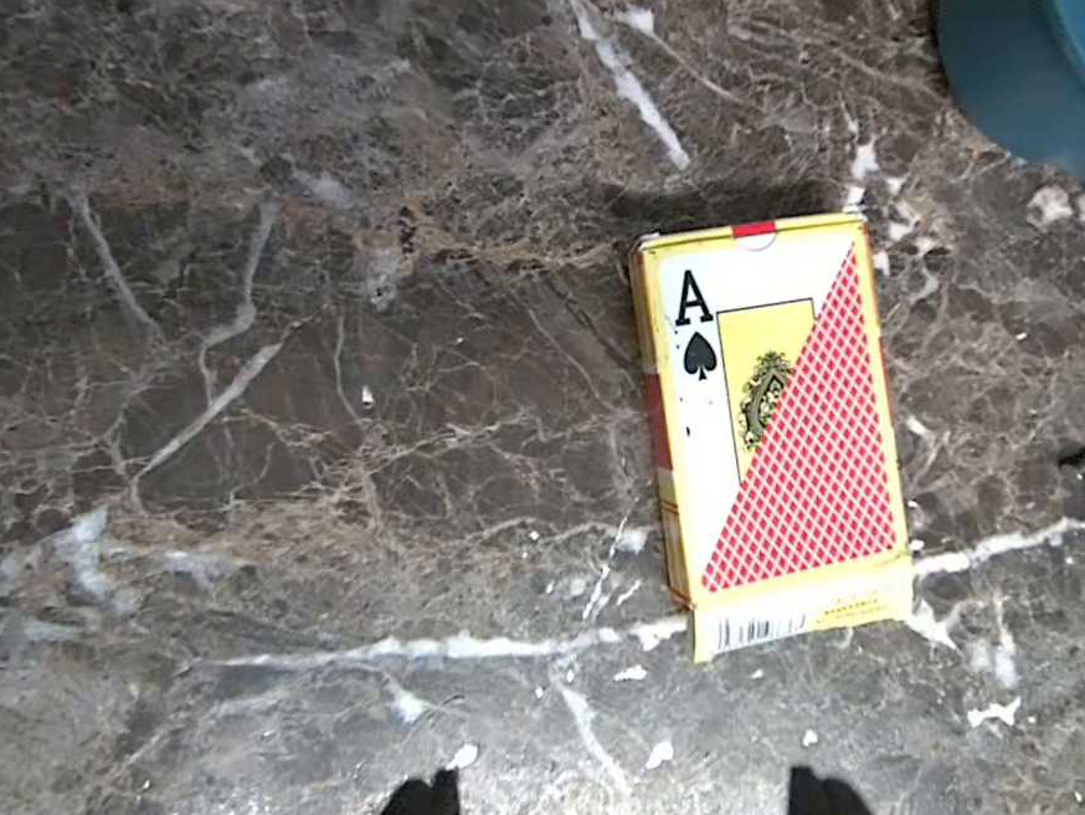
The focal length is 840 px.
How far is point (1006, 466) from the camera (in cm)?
26.3
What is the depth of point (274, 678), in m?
0.212
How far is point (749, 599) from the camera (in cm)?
22.1
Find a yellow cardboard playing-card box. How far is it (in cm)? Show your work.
Pixel: (752, 298)
Endpoints: (653, 451), (891, 422)
Apparent span = √((891 - 653)² + (451 - 422)²) = 240 px
True span ≈ 6.8 cm
Depth = focal length × true span / apparent span = 840 × 6.8 / 240 = 23.8 cm
